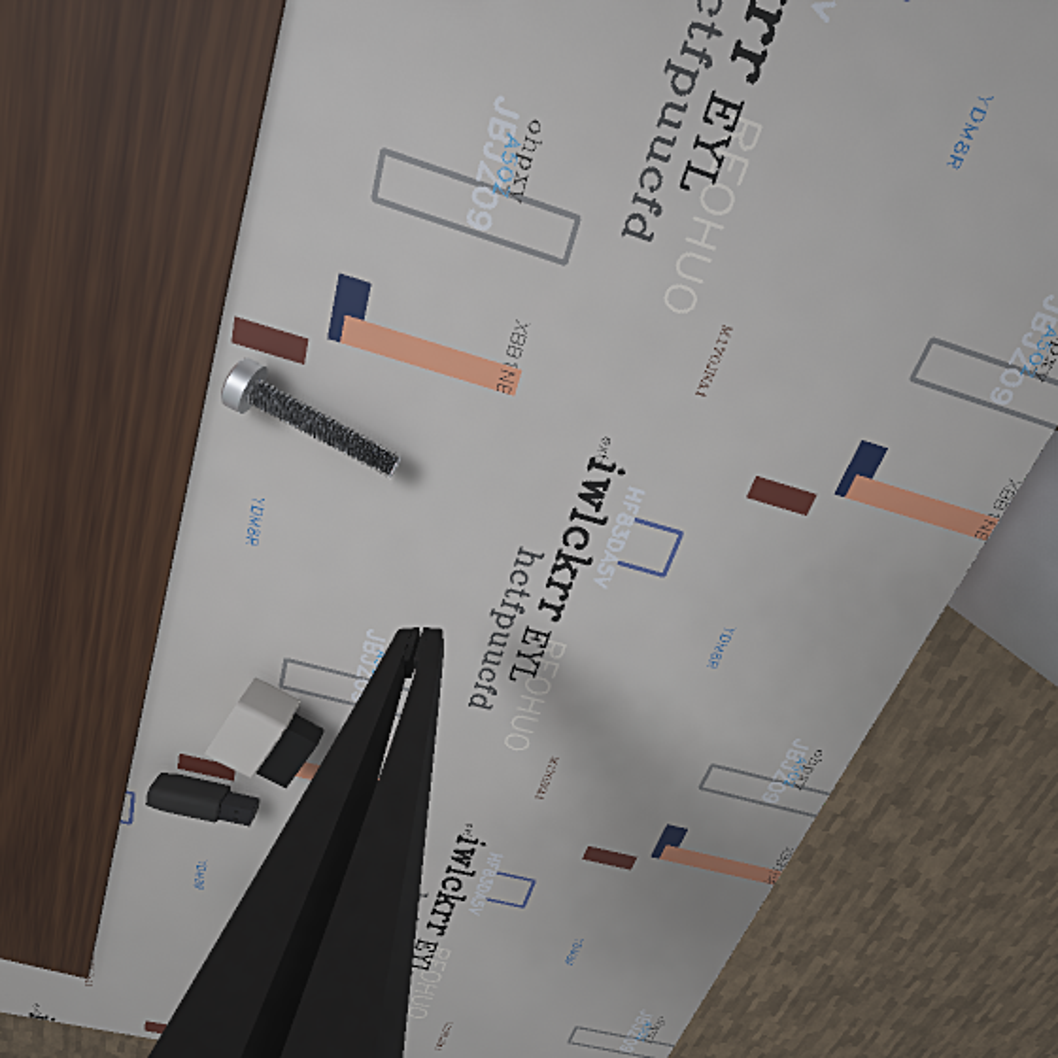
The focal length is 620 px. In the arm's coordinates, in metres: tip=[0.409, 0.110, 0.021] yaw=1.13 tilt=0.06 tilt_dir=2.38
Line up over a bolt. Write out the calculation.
Bolt: at (293, 410)
Going straight down, the gripper lands at: (442, 568)
Error right in the picture ≈ -0.039 m
Error up in the picture ≈ 0.055 m
Picture right, in the arm's axes = (cos(yaw), sin(yaw)) = (cos(1.13), sin(1.13)) = (0.427, 0.904)
Picture up, in the arm's axes = (-sin(yaw), cos(yaw)) = (-0.904, 0.427)
Move = error right × picture right + error up × picture up = -0.039 × (0.427, 0.904) + 0.055 × (-0.904, 0.427) = (-0.066, -0.012) m
Target = tip + move = (0.409, 0.110) + (-0.066, -0.012) = (0.343, 0.098) m
Length of the move = √((-0.066)² + (-0.012)²) = 0.067 m
Lined up to begin with (within 0.02 m)? 0.067 ≥ 0.02, so no
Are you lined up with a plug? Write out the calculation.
Plug: at (265, 735)
Going straight down, the gripper lands at: (442, 568)
Error right in the picture ≈ -0.061 m
Error up in the picture ≈ -0.054 m
Picture right, in the arm's axes = (cos(yaw), sin(yaw)) = (cos(1.13), sin(1.13)) = (0.427, 0.904)
Picture up, in the arm's axes = (-sin(yaw), cos(yaw)) = (-0.904, 0.427)
Move = error right × picture right + error up × picture up = -0.061 × (0.427, 0.904) + (-0.054) × (-0.904, 0.427) = (0.023, -0.078) m
Target = tip + move = (0.409, 0.110) + (0.023, -0.078) = (0.432, 0.032) m
Length of the move = √(0.023² + (-0.078)²) = 0.081 m
Lined up (within 0.02 m)? 0.081 ≥ 0.02, so no
